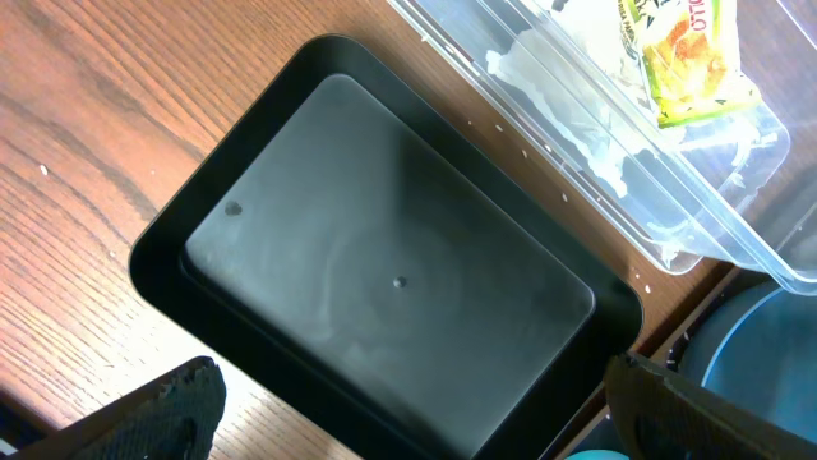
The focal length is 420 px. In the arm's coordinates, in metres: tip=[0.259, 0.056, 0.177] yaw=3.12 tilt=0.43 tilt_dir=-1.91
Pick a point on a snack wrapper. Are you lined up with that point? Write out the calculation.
Snack wrapper: pixel (679, 32)
Spot straight below the gripper: (371, 266)
Error right in the picture ≈ 0.176 m
Error up in the picture ≈ 0.144 m
Picture right, in the arm's axes = (cos(yaw), sin(yaw)) = (cos(3.12), sin(3.12)) = (-1.000, 0.022)
Picture up, in the arm's axes = (-sin(yaw), cos(yaw)) = (-0.022, -1.000)
Move = error right · picture right + error up · picture up = 0.176 · (-1.000, 0.022) + 0.144 · (-0.022, -1.000) = (-0.179, -0.140) m
New position = tip + move = (0.259, 0.056) + (-0.179, -0.140) = (0.080, -0.084) m
Length of the move = √((-0.179)² + (-0.140)²) = 0.227 m
Lined up (within 0.02 m)? 0.227 ≥ 0.02, so no
